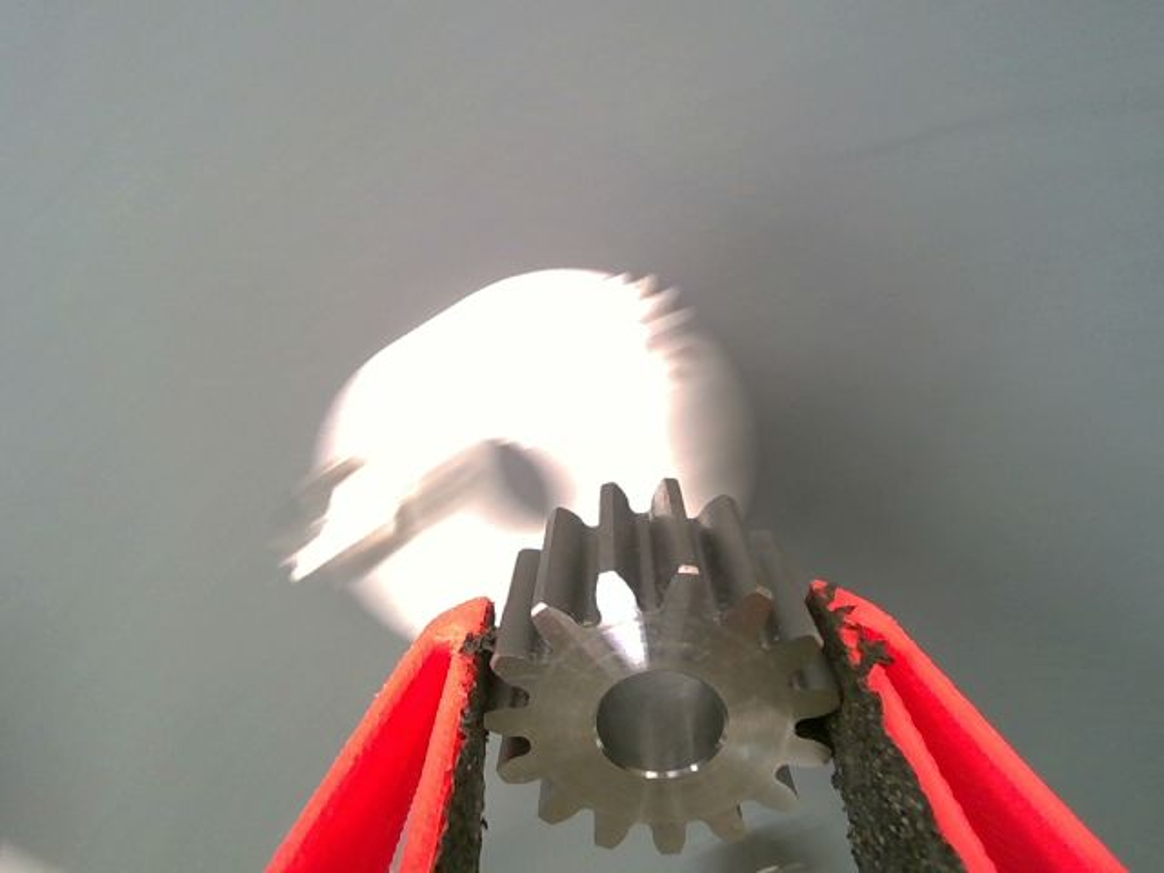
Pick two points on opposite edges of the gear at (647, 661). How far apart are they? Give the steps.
Real size ~ 4.2 cm
Edges: (602, 490), (690, 818)
Size in pixels = sqrt((690 - 602)**2 + (818 - 490)**2) = 340 px
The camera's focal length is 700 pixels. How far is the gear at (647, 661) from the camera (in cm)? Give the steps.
Depth = focal length * real size / size in pixels = 700 * 4.2 / 340 = 8.6 cm
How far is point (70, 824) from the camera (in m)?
0.267
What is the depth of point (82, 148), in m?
0.224
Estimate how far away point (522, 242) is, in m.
0.229
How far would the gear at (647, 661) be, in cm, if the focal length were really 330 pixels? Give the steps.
Depth = focal length * real size / size in pixels = 330 * 4.2 / 340 = 4.1 cm
